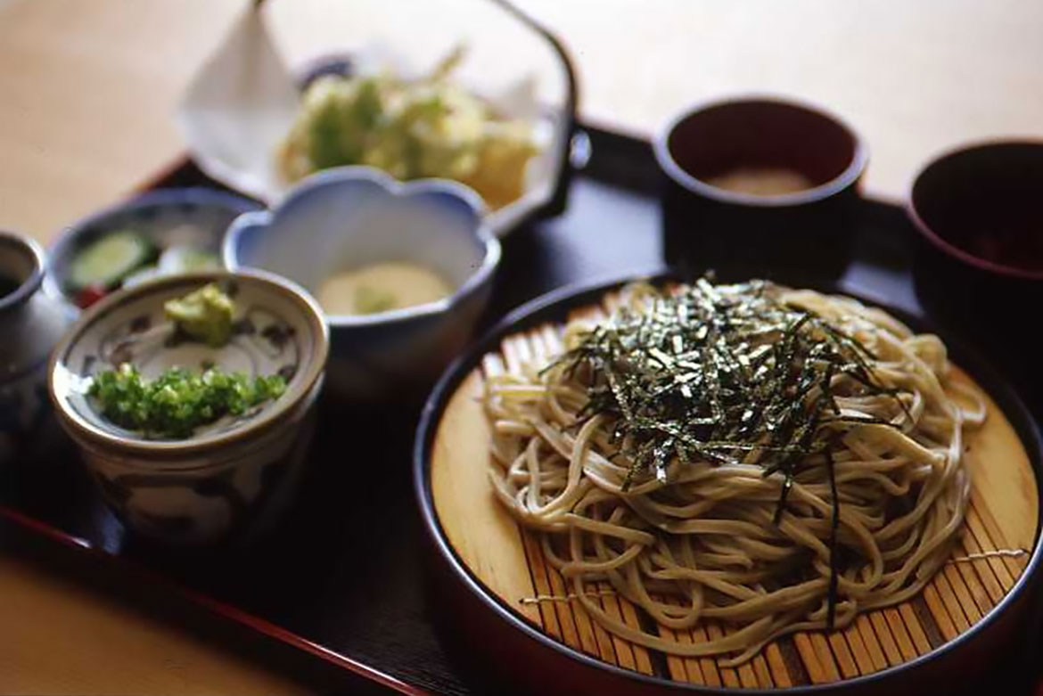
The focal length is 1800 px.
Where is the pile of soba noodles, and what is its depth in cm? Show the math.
Location: (735, 459)
Endpoints: (492, 454), (964, 467)
Size in pixels = sqrt((964 - 492)**2 + (467 - 454)**2) = 472 px
Physical size ~ 15.5 cm
Depth = focal length * physical size / size in pixels = 1800 * 15.5 / 472 = 59.1 cm
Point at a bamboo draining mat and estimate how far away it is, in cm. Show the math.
Location: (781, 659)
Endpoints: (439, 521), (1011, 587)
Size in pixels = sqrt((1011 - 439)**2 + (587 - 521)**2) = 576 px
Physical size ~ 18.7 cm
Depth = focal length * physical size / size in pixels = 1800 * 18.7 / 576 = 58.4 cm
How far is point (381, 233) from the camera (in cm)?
75.3
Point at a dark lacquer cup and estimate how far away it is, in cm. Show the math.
Location: (759, 189)
Endpoints: (662, 183), (857, 197)
Size in pixels = sqrt((857 - 662)**2 + (197 - 183)**2) = 196 px
Physical size ~ 7.9 cm
Depth = focal length * physical size / size in pixels = 1800 * 7.9 / 196 = 72.6 cm
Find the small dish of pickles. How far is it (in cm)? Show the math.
Location: (143, 242)
Endpoints: (45, 281), (253, 201)
Size in pixels = sqrt((253 - 45)**2 + (281 - 201)**2) = 223 px
Physical size ~ 9.6 cm
Depth = focal length * physical size / size in pixels = 1800 * 9.6 / 223 = 77.5 cm
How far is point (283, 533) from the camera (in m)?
0.65
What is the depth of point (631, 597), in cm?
57.5
